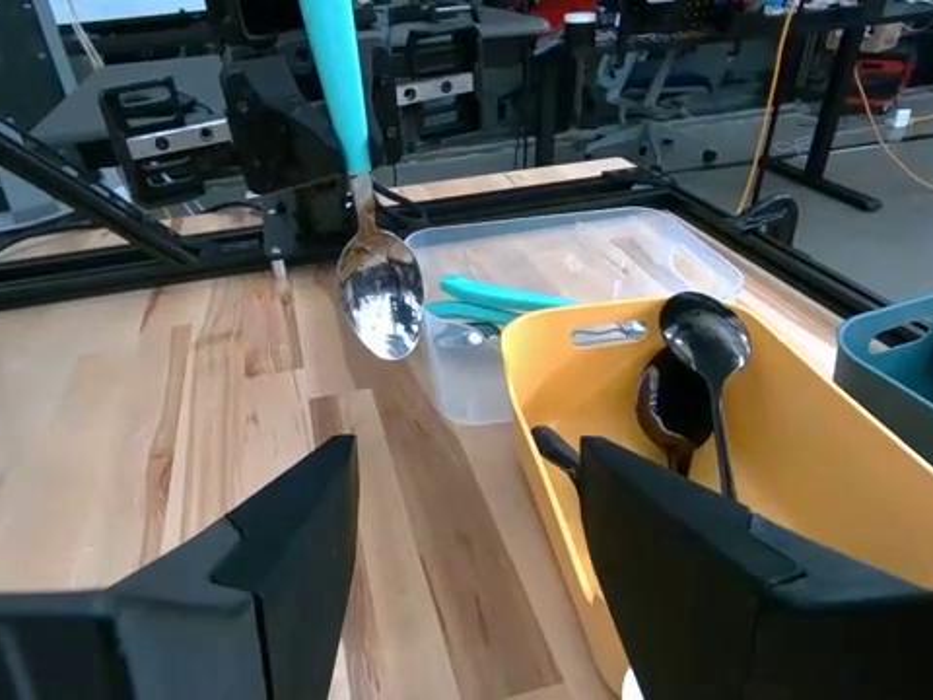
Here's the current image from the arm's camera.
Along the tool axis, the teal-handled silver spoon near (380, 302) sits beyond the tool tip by 15.7 cm.
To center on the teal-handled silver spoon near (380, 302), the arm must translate left.
